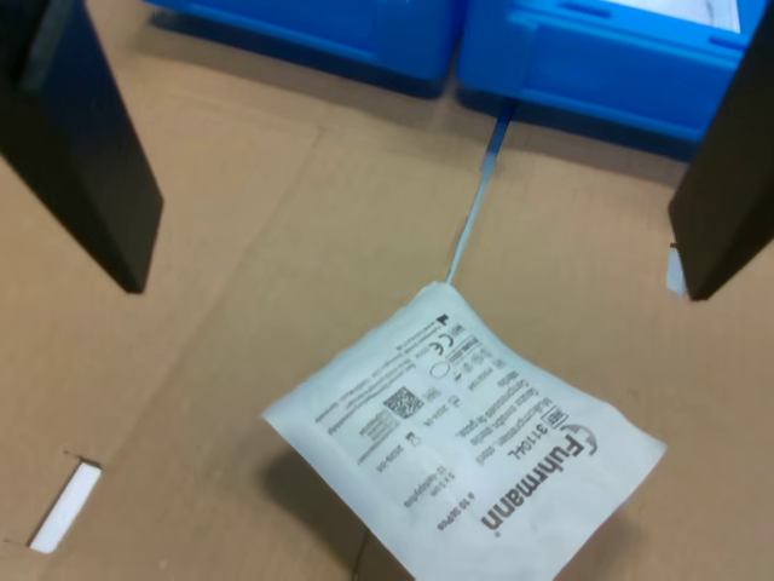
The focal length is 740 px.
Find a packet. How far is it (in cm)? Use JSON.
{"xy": [466, 441], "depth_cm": 19.3}
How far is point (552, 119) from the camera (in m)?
0.344
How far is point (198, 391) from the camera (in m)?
0.234
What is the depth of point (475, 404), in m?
0.203
